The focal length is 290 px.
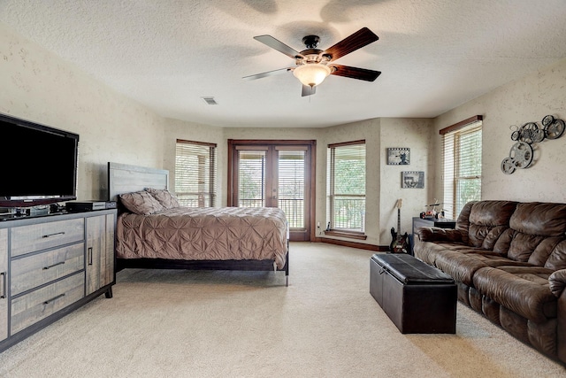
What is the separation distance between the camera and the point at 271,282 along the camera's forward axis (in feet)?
11.6

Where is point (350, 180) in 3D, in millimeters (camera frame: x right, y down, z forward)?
(1399, -183, 5996)

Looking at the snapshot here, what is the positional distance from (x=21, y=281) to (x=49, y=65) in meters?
2.14

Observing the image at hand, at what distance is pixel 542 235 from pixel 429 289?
1395 mm

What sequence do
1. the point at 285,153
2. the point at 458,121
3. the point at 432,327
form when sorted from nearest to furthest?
the point at 432,327 < the point at 458,121 < the point at 285,153

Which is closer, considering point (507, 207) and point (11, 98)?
point (11, 98)

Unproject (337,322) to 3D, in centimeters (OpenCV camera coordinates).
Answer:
(46, 114, 248)

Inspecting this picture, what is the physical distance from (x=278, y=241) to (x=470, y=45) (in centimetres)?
269

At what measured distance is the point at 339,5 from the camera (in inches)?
84.3

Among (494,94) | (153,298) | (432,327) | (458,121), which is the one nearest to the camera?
(432,327)

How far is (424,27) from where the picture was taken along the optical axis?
2387 millimetres

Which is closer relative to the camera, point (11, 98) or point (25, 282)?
point (25, 282)

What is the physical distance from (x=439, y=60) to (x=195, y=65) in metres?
2.58

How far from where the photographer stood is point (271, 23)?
2.36 meters

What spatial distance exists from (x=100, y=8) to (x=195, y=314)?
259 cm

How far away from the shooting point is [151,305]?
111 inches

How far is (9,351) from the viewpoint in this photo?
201 cm

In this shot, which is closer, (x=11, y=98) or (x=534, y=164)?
(x=11, y=98)

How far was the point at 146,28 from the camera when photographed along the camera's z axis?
2445 mm

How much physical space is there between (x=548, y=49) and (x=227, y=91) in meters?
3.51

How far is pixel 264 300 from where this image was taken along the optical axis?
297cm

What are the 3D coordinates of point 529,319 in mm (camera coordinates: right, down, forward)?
(1688, 891, 1987)

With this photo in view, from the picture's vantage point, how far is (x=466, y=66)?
3.13m
